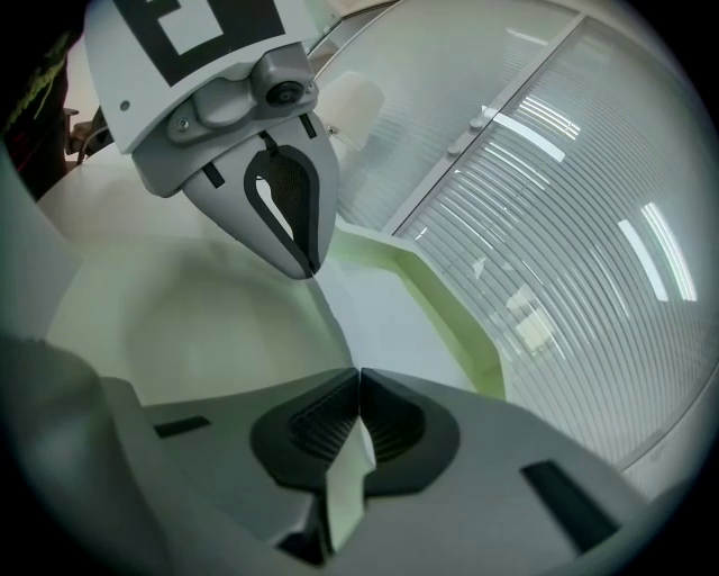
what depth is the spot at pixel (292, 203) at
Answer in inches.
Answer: 4.7 inches
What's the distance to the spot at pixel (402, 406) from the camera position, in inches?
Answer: 2.5 inches
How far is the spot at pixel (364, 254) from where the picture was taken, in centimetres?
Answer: 26.3 centimetres
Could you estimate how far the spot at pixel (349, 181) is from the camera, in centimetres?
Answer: 46.9 centimetres
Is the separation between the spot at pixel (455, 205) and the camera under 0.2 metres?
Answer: no
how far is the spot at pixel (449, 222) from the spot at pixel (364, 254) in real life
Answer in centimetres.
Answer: 22.9 centimetres
